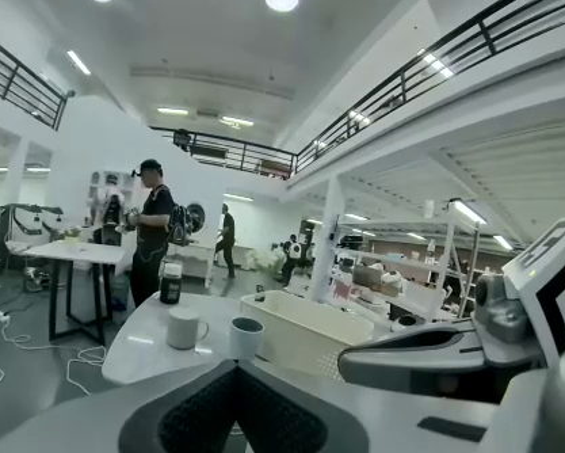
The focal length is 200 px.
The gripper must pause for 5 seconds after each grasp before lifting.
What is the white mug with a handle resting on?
It is resting on a white table.
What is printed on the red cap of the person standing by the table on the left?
The cap that person is wearing is black, not red.
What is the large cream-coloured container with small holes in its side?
It is a plastic basket.
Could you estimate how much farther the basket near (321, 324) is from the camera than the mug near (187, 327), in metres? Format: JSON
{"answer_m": 0.23}
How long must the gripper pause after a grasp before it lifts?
It must pause for 5 seconds.
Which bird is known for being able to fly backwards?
The hummingbird
